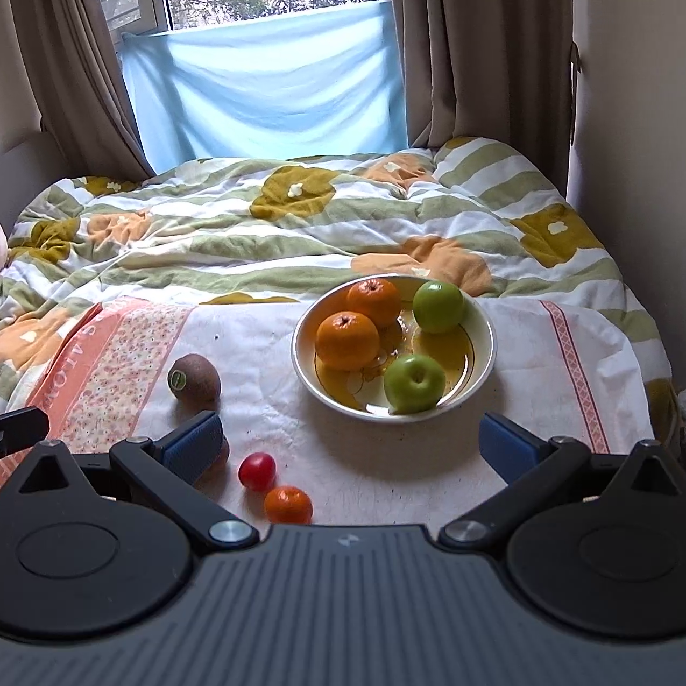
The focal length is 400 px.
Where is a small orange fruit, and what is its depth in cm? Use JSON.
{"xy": [348, 340], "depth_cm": 37.1}
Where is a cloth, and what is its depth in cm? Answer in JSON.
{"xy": [486, 58], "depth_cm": 100.3}
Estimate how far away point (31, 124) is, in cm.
120.6
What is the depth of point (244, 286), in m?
0.85
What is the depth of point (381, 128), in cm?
146.4
